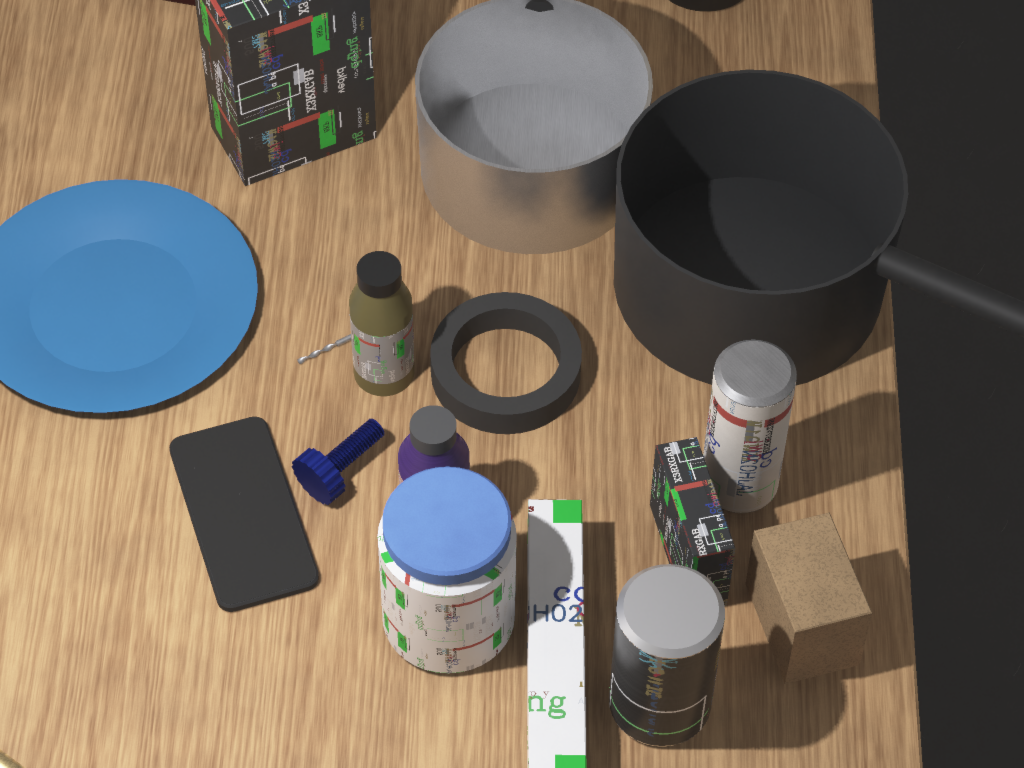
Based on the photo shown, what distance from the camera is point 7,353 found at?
5.960 feet

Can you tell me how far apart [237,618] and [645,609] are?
0.294 m

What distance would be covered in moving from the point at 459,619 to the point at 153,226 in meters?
0.434

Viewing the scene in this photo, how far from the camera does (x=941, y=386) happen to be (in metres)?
2.850

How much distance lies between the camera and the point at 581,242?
1891 mm

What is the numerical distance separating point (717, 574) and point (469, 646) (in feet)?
0.549

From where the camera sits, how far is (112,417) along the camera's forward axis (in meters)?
1.802

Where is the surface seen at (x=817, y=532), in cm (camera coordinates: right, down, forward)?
(19.6, 9.5, 167.3)

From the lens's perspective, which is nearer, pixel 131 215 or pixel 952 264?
pixel 131 215

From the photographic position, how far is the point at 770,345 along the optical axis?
1678mm

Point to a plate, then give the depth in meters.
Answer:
(120, 295), 1.859 meters

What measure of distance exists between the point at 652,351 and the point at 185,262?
1.124ft

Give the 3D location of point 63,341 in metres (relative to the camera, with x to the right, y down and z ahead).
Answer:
(-0.316, -0.030, 1.834)

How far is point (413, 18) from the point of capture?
2022 millimetres

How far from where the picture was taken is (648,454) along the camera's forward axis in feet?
5.870

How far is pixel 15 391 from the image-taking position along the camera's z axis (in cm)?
181.4

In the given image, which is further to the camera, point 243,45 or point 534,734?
point 243,45

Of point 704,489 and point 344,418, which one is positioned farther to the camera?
point 344,418

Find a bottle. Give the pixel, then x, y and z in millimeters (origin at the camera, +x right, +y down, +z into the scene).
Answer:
[381,326], at (-88, -39, 1748)
